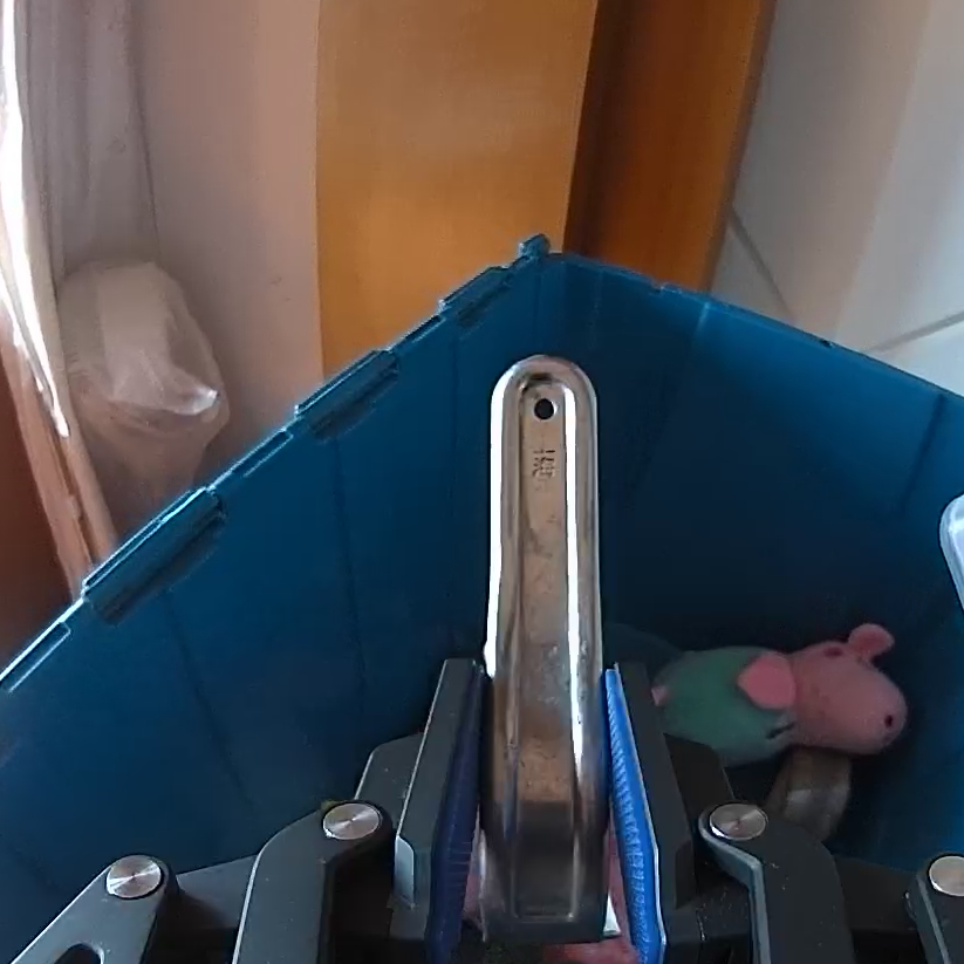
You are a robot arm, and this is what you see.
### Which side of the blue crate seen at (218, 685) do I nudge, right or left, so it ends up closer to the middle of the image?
left

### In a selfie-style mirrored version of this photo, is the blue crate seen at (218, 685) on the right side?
yes

